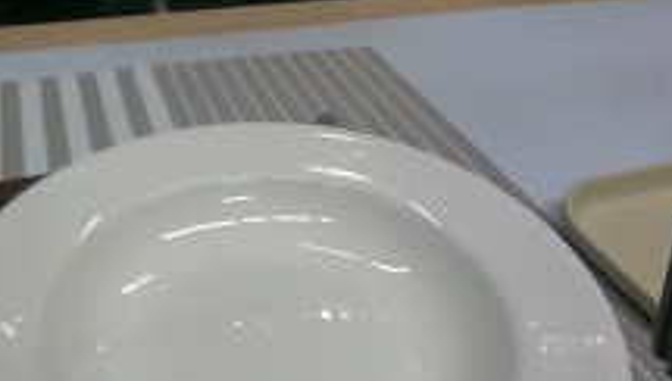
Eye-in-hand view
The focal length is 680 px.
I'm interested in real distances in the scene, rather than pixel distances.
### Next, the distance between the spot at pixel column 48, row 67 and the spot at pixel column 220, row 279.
0.225 m

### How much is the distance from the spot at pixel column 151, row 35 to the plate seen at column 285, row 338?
0.336 m

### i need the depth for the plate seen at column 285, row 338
0.240 m

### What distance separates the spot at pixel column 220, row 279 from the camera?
0.259 m

